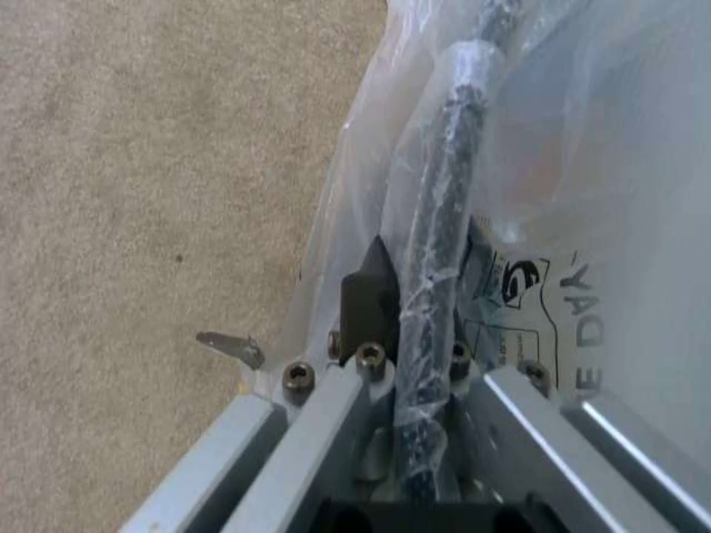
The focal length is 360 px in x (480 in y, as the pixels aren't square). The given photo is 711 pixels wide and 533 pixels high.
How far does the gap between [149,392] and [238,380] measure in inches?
3.14

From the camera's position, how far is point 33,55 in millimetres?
353

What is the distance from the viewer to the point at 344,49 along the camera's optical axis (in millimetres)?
462

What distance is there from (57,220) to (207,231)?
13.2 centimetres

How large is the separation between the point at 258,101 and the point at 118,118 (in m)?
0.143

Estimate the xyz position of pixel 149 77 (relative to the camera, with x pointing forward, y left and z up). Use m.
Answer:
(0.385, 0.220, 0.154)

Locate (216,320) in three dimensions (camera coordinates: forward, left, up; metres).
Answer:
(0.367, 0.141, -0.039)

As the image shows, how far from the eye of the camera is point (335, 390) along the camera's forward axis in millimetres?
88

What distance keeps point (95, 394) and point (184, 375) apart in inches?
2.93

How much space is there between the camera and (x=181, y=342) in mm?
353

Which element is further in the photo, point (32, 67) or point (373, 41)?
point (373, 41)

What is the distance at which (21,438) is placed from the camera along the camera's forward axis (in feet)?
0.982

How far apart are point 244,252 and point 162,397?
13.0cm

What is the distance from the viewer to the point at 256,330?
0.377m

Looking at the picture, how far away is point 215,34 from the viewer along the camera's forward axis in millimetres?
414

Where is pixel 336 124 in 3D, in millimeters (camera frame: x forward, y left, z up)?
(442, 24, 132)

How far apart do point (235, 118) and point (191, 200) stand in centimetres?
8.6

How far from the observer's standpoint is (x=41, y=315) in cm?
31.8

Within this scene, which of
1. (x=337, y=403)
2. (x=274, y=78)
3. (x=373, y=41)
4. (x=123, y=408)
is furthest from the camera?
(x=373, y=41)

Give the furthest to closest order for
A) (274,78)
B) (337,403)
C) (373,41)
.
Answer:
(373,41)
(274,78)
(337,403)

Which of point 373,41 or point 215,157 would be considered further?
point 373,41

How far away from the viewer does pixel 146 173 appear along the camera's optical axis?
368 millimetres

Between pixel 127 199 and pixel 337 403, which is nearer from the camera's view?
pixel 337 403
